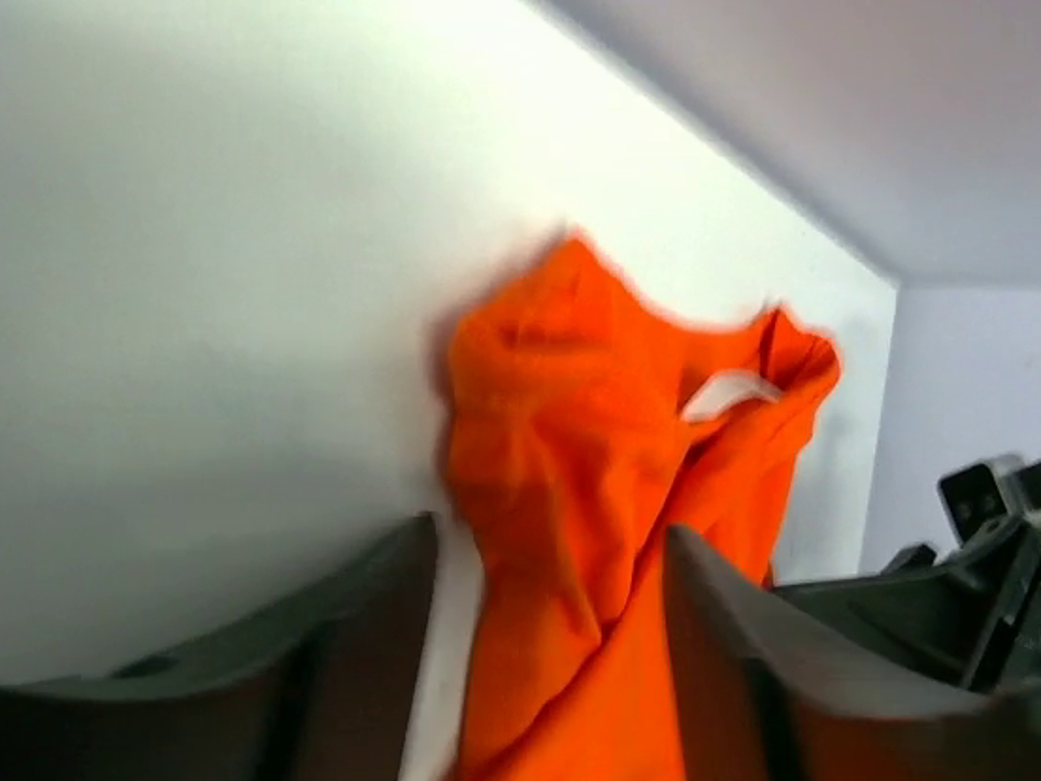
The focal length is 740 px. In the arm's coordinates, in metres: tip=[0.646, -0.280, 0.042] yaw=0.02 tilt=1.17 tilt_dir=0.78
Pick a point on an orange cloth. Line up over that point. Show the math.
Orange cloth: pixel (598, 425)
Where the gripper would land: (504, 527)
Error right in the picture ~ 0.021 m
Error up in the picture ~ 0.020 m
Picture right, in the arm's axes = (cos(yaw), sin(yaw)) = (cos(0.02), sin(0.02)) = (1.000, 0.020)
Picture up, in the arm's axes = (-sin(yaw), cos(yaw)) = (-0.020, 1.000)
Move = error right * picture right + error up * picture up = 0.021 * (1.000, 0.020) + 0.020 * (-0.020, 1.000) = (0.021, 0.020) m
Target = tip + move = (0.646, -0.280) + (0.021, 0.020) = (0.667, -0.260) m
Length of the move = sqrt(0.021**2 + 0.020**2) = 0.029 m
Lined up already (within 0.02 m)? 0.029 >= 0.02, so no
